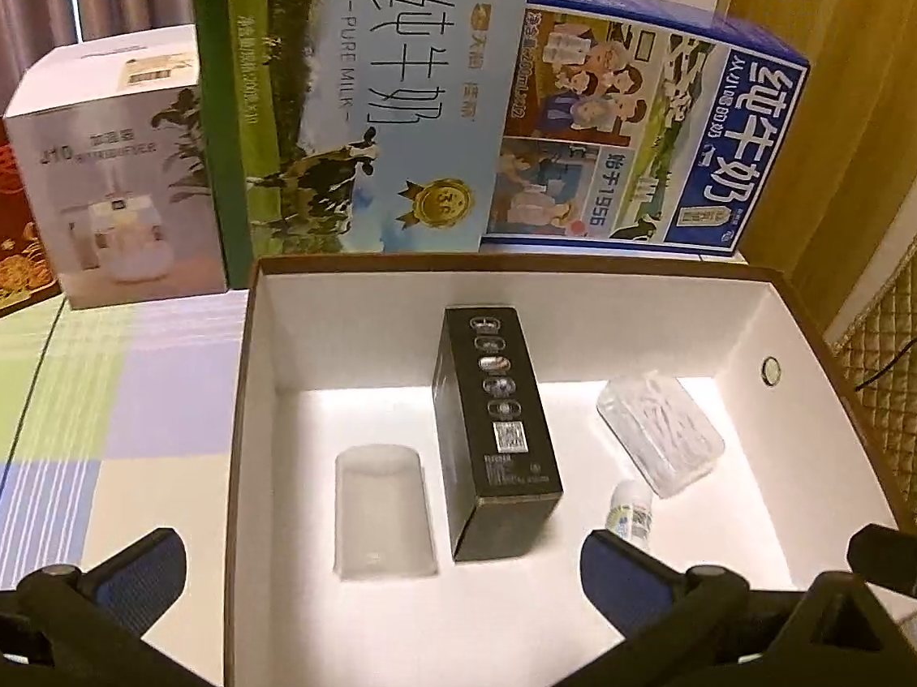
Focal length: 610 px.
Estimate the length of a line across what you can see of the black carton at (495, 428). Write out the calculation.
Actual span ≈ 14.4 cm
Edges: (481, 308), (511, 556)
Span in the image = √((511 - 481)² + (556 - 308)²) = 250 px
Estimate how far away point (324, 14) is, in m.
0.303
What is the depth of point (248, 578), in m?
0.240
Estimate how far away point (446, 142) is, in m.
0.393
